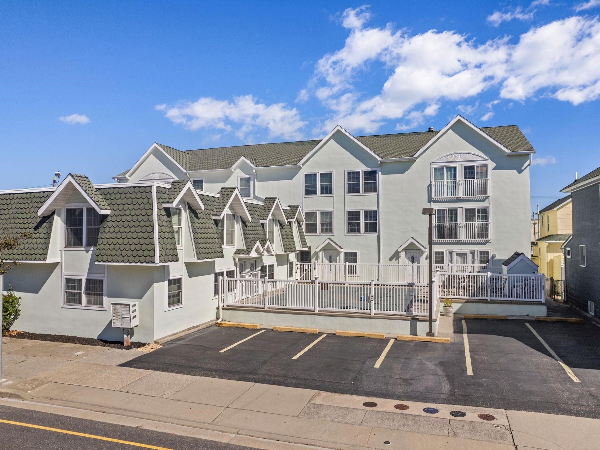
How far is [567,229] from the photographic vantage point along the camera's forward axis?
116 ft

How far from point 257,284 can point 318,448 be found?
12.6 m

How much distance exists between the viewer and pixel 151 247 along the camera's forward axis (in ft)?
47.3

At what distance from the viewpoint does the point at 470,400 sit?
9893 mm

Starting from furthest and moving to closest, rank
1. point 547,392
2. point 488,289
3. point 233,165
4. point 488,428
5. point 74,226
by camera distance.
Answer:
point 233,165 > point 488,289 > point 74,226 > point 547,392 > point 488,428

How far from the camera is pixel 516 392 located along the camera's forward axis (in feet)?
33.7

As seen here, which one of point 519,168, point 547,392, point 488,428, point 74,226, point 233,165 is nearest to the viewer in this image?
point 488,428

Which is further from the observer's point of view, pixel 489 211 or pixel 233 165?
pixel 233 165

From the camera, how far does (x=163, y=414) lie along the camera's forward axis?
30.7ft

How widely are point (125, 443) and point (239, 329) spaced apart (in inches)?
381

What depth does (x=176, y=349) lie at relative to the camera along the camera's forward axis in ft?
47.7

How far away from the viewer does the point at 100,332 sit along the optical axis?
51.6 feet

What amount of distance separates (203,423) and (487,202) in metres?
25.2

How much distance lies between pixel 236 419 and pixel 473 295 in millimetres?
15731

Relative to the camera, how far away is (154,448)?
7846mm

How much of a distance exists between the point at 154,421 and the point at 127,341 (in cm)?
659

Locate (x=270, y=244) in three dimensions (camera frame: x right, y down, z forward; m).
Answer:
(-1.68, 1.10, 23.92)

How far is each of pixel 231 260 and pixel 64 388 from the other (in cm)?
1009

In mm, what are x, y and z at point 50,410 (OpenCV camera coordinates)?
(-5809, 4321, 9757)

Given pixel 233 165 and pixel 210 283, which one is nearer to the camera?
pixel 210 283

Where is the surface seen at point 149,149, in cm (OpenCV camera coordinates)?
(-1259, -630, 3505)

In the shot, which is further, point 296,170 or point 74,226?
point 296,170

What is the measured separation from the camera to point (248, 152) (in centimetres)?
3670
